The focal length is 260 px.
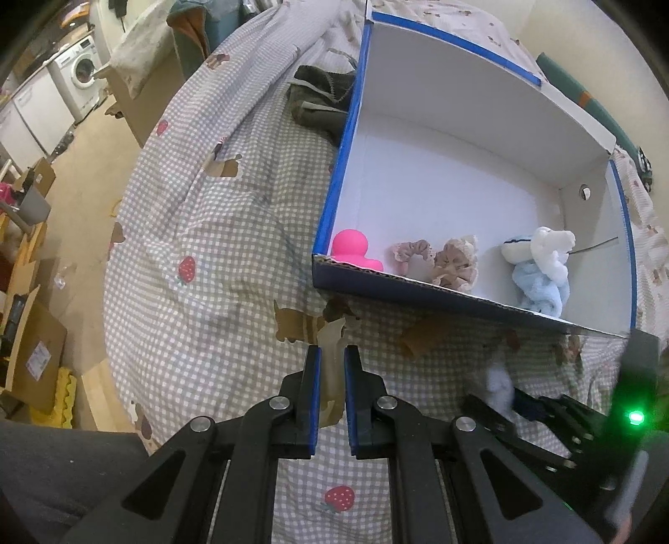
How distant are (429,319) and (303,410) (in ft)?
0.541

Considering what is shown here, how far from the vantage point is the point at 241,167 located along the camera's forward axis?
0.253 meters

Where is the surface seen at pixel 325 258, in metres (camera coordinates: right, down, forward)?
(-0.003, -0.011, 0.108)

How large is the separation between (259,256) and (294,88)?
0.867 feet

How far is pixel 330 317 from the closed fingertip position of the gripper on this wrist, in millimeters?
77

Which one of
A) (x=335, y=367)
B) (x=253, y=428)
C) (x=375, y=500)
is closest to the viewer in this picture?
(x=253, y=428)

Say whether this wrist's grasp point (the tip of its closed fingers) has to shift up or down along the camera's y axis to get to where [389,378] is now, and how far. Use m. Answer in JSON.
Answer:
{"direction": "down", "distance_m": 0.040}

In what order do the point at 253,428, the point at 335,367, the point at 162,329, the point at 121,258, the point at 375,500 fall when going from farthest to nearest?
the point at 121,258 > the point at 162,329 > the point at 375,500 > the point at 335,367 > the point at 253,428

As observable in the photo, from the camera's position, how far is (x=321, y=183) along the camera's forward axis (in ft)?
0.845

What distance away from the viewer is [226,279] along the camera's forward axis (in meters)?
0.213

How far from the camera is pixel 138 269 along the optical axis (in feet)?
0.701

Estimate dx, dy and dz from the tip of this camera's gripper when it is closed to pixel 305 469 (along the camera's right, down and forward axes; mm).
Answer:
(-18, 92, 13)

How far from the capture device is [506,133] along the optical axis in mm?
218

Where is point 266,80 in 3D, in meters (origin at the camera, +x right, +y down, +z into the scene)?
(-0.098, -0.305, 0.286)

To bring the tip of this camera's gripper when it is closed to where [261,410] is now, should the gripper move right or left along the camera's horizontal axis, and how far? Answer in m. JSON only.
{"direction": "left", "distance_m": 0.023}

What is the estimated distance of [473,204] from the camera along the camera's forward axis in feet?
0.802

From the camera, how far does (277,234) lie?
0.752 feet

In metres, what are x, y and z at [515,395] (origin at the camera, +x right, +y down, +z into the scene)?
(0.154, 0.093, 0.160)

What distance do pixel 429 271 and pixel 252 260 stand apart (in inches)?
6.08

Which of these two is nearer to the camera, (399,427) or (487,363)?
(399,427)

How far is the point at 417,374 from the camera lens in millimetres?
196

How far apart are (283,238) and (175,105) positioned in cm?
26.1

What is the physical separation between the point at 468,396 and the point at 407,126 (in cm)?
29.4

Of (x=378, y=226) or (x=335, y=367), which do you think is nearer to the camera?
(x=335, y=367)

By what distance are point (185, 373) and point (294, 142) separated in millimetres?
274

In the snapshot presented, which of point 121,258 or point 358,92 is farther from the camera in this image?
point 121,258

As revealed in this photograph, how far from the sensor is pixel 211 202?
0.772 ft
